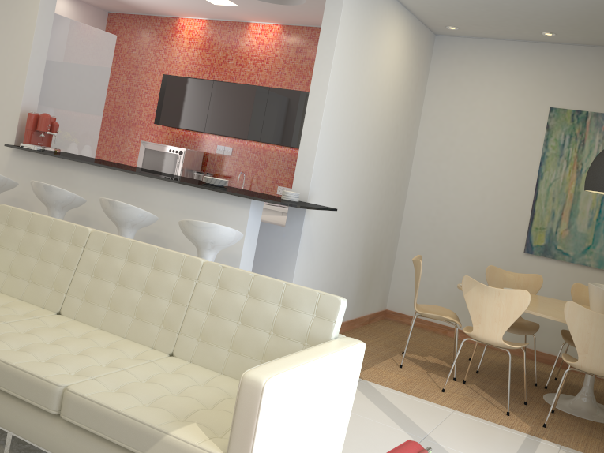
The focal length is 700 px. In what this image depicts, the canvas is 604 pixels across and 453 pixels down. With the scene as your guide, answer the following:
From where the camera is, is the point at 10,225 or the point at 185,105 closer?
the point at 10,225

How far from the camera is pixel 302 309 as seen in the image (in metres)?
3.32

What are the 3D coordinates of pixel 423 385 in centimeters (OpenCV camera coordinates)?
(93, 121, 556)

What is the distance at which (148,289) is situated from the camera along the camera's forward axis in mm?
3675

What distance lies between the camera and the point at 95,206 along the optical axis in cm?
575

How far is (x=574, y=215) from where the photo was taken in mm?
7048

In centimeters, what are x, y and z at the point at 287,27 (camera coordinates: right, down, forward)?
(-17, -246, 847)

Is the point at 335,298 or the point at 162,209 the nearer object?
the point at 335,298

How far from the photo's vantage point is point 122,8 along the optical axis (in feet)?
30.5

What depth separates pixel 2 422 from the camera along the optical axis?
119 inches

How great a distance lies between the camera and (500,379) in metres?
6.20

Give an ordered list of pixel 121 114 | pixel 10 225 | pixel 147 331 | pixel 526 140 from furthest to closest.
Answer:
1. pixel 121 114
2. pixel 526 140
3. pixel 10 225
4. pixel 147 331

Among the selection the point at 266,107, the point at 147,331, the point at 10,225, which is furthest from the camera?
the point at 266,107

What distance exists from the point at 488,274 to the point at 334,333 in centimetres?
372

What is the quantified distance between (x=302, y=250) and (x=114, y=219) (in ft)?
5.04

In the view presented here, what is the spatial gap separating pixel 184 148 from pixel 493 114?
3.68 meters

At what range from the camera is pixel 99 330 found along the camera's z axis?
3.69m

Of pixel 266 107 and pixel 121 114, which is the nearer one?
pixel 266 107

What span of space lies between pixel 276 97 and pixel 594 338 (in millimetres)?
4523

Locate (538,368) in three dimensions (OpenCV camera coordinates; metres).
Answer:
(2.25, 1.34, 6.94)

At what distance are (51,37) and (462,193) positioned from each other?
4.49m

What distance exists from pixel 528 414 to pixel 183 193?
303 centimetres

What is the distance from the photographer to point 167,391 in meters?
3.06
